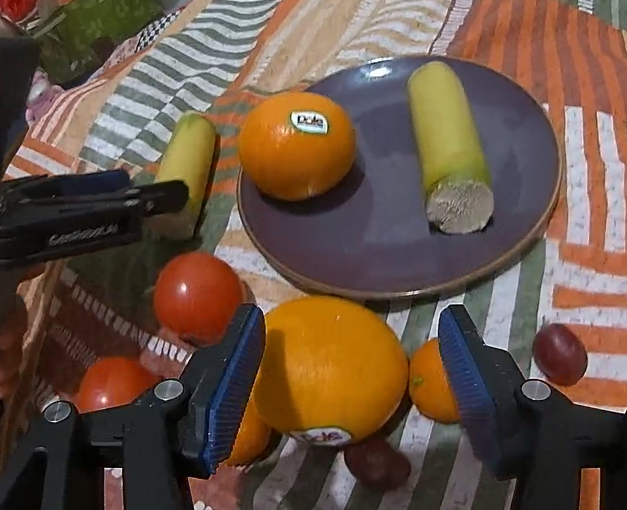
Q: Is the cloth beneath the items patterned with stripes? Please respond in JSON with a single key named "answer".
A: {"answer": "yes"}
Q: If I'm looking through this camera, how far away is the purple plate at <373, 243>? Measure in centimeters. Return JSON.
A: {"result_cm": 20.4}
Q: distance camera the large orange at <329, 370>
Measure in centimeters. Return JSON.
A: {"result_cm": 12.6}
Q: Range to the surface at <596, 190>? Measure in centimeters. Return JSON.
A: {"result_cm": 17.2}
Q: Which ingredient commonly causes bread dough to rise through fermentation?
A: Yeast
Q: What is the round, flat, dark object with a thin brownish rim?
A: It is a plate.
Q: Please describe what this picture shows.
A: The picture shows black gripper fingers above a striped, multicoloured cloth on which oranges, tomatoes, small dark red fruits, pale green cylindrical vegetable pieces and a dark purple plate are arranged.
